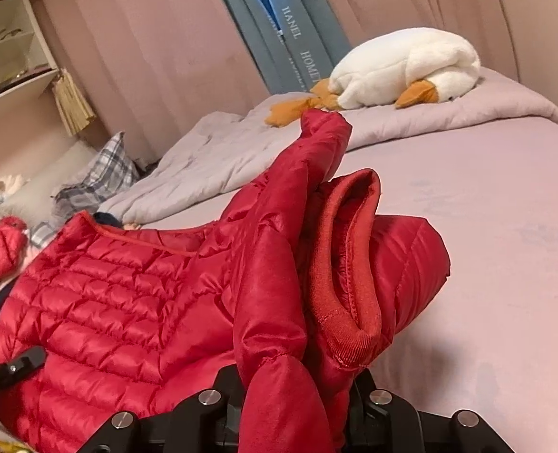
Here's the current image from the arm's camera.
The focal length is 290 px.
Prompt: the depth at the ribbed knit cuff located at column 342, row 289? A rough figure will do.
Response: 10 cm

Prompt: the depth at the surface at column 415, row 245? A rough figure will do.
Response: 12 cm

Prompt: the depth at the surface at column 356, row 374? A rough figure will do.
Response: 8 cm

